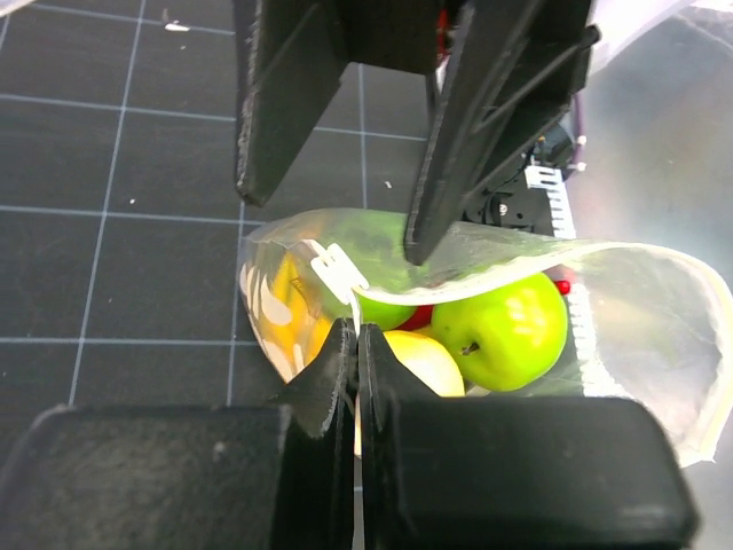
Distance from camera: which is greater, the surface at (519, 376) or the surface at (527, 143)?
Options: the surface at (519, 376) | the surface at (527, 143)
the surface at (519, 376)

Distance of the surface at (323, 363) from the lens?
Options: 19.9 cm | 10.4 cm
10.4 cm

Is the surface at (569, 492) at a shallower depth than the surface at (323, 163)?
Options: No | Yes
Yes

Is the surface at (321, 411) nearer the camera than the surface at (639, 211), or is it the reverse?
Options: the surface at (321, 411) | the surface at (639, 211)
the surface at (321, 411)

